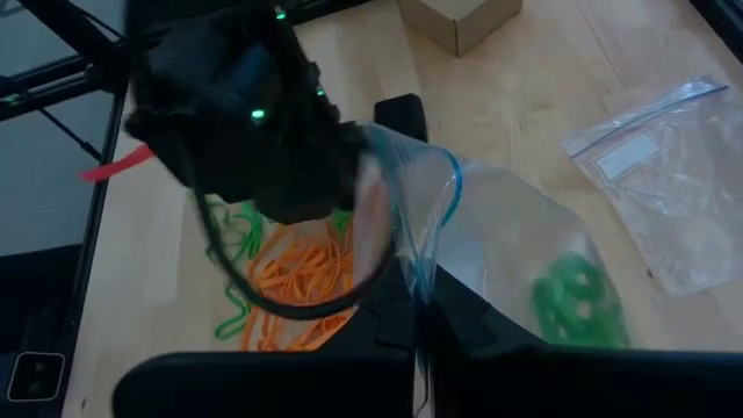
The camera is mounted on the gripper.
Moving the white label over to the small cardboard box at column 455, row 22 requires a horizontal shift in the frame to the left.
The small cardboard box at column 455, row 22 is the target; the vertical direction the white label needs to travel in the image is up.
